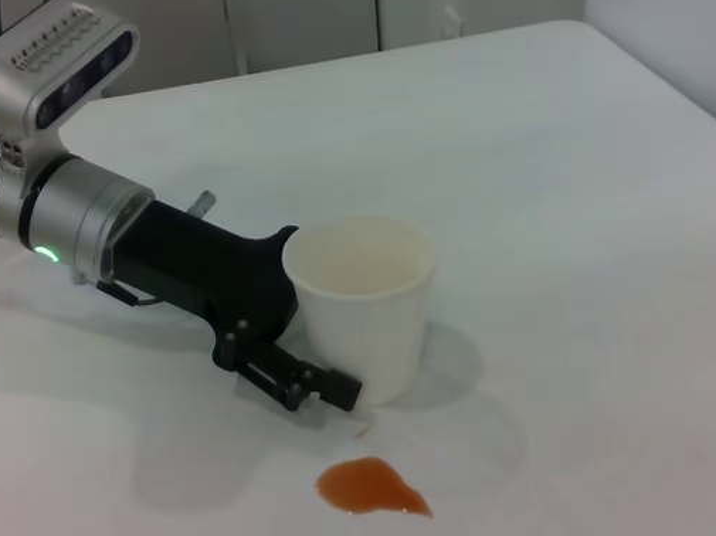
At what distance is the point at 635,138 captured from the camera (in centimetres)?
68.1

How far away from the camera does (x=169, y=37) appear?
5.070 ft

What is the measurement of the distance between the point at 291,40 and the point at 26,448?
1.26m

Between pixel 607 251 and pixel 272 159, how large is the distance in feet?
0.88

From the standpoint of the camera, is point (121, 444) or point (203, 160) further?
point (203, 160)

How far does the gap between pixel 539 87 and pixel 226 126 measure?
27.8 cm

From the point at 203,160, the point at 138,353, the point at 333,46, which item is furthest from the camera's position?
the point at 333,46

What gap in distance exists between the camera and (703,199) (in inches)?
24.06

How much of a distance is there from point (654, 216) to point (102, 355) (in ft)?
1.24

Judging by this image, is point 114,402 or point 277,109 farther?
point 277,109

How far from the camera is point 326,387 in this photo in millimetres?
451

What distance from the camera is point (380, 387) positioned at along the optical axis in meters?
0.47

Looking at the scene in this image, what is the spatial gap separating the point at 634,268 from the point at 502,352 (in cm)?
11.9

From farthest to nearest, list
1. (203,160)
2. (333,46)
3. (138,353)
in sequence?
(333,46), (203,160), (138,353)

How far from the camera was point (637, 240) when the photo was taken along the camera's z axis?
22.70 inches

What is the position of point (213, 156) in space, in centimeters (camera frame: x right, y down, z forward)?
(-11.6, -8.9, 68.6)

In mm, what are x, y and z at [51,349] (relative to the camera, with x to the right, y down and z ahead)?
(-183, 49, 517)

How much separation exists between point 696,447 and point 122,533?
286 millimetres

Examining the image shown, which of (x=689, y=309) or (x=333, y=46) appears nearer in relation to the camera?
(x=689, y=309)

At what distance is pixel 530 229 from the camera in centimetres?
59.2

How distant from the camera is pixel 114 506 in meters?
0.42

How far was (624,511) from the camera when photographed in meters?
0.41

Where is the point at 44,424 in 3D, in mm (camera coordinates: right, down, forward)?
(-169, 85, 470)
